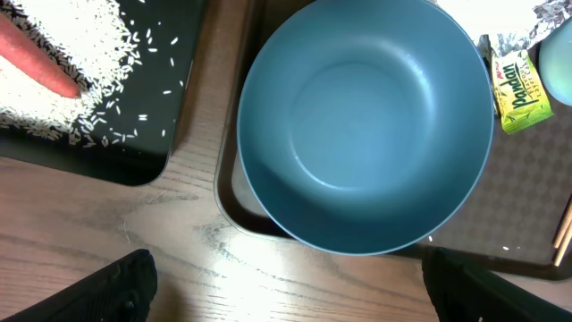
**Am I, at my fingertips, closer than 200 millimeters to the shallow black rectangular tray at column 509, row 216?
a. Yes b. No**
b. No

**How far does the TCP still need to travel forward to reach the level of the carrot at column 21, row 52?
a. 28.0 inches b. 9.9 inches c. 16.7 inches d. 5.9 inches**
d. 5.9 inches

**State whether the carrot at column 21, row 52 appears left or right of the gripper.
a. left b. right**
a. left

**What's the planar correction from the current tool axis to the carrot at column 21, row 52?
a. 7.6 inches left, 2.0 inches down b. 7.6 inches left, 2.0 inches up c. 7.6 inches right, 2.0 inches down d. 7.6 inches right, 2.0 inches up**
b. 7.6 inches left, 2.0 inches up

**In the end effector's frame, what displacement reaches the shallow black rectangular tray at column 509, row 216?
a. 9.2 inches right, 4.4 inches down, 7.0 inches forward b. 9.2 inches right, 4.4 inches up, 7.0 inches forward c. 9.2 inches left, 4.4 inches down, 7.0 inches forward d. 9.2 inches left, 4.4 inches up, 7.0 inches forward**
a. 9.2 inches right, 4.4 inches down, 7.0 inches forward

